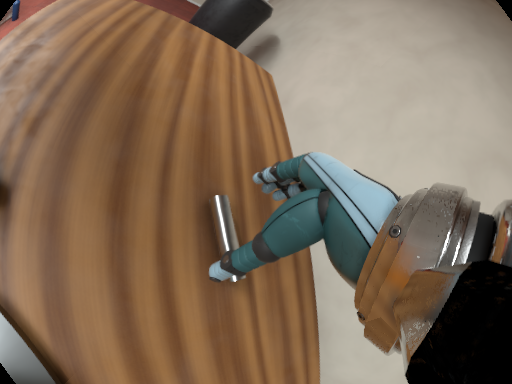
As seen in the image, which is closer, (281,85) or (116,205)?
(116,205)

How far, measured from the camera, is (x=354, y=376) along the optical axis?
45.9 cm

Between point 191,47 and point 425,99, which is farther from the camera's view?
point 425,99

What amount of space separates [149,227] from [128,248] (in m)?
0.028

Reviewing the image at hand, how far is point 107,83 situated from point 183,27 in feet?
0.886

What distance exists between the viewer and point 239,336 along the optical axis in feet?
0.529

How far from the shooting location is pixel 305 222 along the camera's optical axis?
7.7 centimetres

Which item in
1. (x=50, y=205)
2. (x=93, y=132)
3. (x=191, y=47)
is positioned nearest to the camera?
(x=50, y=205)

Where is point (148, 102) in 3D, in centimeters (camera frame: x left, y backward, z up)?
(12.9, -17.8, 10.7)

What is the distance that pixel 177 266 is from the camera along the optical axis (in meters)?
0.151

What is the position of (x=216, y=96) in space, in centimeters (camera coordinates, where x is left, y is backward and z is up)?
(6.4, -26.9, 15.5)

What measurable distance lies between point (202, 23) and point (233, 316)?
1.656 metres

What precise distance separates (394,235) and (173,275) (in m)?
0.166

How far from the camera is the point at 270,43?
1.430 metres

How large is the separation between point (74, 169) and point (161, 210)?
95mm

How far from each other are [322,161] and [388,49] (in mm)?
1147

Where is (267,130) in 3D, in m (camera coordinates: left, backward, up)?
(-0.022, -0.340, 0.117)

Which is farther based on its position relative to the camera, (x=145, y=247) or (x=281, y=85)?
(x=281, y=85)

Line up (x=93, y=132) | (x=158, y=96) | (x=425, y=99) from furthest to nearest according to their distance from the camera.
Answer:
(x=425, y=99) > (x=158, y=96) > (x=93, y=132)

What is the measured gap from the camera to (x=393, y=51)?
58.9cm

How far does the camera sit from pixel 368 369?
0.434 metres

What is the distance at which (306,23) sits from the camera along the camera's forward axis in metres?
1.104

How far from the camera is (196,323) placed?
139mm
